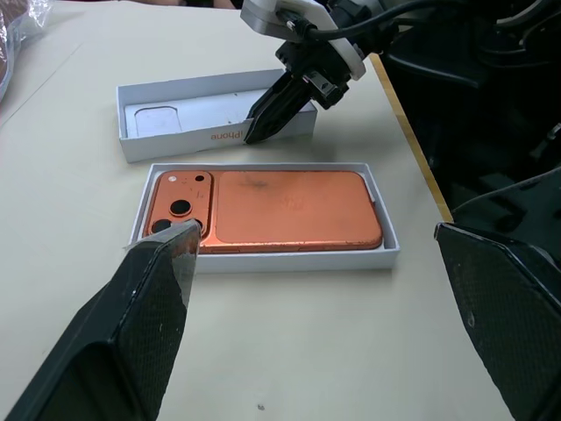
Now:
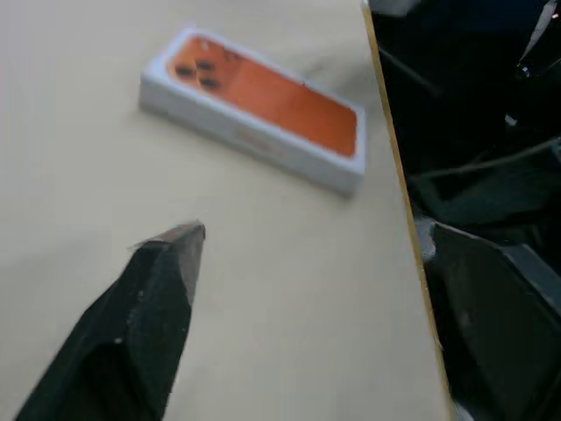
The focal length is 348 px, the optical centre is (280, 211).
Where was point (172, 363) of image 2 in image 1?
on the gripper
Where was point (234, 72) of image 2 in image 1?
moved
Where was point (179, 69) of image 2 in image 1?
moved
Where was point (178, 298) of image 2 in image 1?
on the gripper
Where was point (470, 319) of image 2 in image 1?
on the gripper
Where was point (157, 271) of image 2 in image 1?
on the gripper
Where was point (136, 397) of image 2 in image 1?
on the gripper
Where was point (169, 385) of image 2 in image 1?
on the gripper
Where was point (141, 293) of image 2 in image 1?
on the gripper
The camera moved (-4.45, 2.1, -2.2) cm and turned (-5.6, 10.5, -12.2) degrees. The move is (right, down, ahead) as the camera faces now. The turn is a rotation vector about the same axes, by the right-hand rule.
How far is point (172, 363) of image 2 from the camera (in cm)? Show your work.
Same point in image 1: it moves with the camera, so can't triangulate
Estimated depth ≈ 7.2 cm
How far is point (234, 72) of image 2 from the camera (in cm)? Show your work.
Same point in image 1: it moved, so can't triangulate
Estimated depth ≈ 24.4 cm
